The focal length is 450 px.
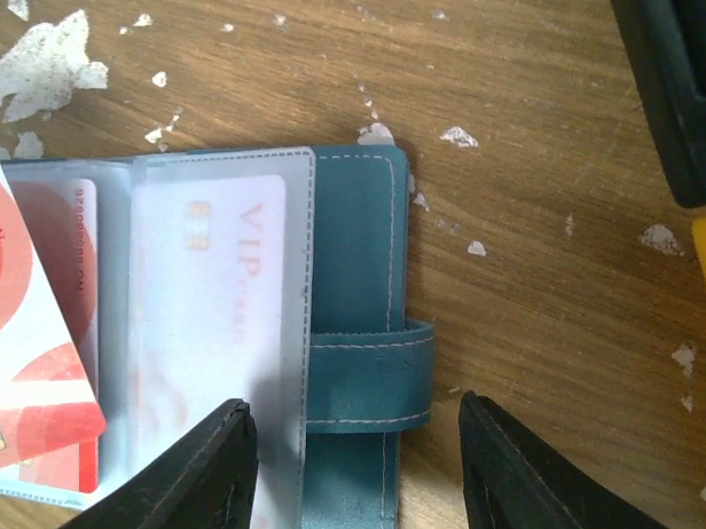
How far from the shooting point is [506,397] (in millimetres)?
105

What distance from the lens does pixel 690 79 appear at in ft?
0.213

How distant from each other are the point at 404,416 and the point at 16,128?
148 millimetres

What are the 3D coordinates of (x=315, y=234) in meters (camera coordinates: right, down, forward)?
(-0.009, -0.007, 0.107)

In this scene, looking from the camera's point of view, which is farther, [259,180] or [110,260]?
[110,260]

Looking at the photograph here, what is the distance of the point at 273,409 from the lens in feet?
0.310

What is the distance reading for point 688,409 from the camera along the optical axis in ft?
0.310

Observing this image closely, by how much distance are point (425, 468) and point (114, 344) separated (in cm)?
8.7

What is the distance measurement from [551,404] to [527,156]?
57mm

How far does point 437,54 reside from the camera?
10.7cm

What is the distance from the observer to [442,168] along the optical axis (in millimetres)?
107

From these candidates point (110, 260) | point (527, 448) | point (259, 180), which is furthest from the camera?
point (110, 260)

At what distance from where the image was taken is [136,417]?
116 millimetres

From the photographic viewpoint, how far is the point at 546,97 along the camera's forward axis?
10.1 cm

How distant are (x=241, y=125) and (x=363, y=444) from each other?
89mm

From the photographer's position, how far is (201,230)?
0.344ft

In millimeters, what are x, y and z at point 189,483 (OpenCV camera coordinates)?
(-23, 30, 61)

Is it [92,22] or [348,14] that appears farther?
[92,22]

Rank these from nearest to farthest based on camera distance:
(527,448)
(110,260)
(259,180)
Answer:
(527,448), (259,180), (110,260)

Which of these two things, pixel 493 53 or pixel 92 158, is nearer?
pixel 493 53

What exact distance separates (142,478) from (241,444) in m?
0.023

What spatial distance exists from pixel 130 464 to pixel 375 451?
0.067 metres

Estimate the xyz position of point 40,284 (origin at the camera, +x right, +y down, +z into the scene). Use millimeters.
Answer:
(-75, 5, 107)
